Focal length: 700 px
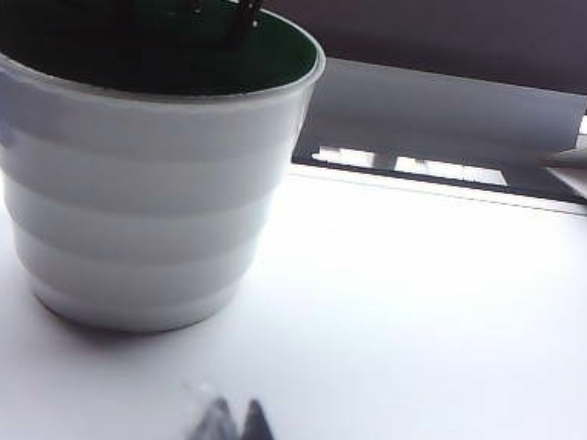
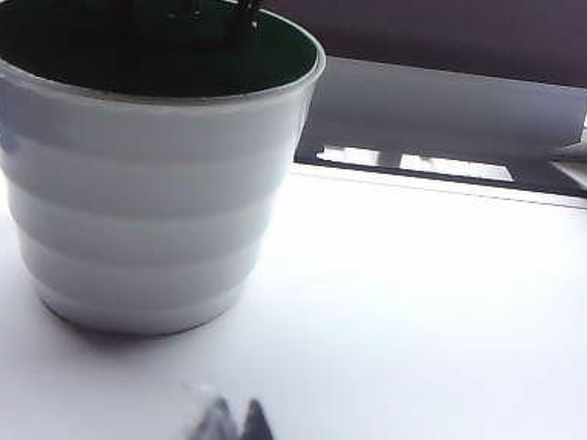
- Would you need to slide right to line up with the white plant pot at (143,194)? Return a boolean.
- false
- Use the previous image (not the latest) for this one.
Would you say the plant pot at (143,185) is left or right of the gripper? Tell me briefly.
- Left, judging by the image.
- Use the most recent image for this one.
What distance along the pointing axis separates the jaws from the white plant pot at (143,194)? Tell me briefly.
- 17.8cm.
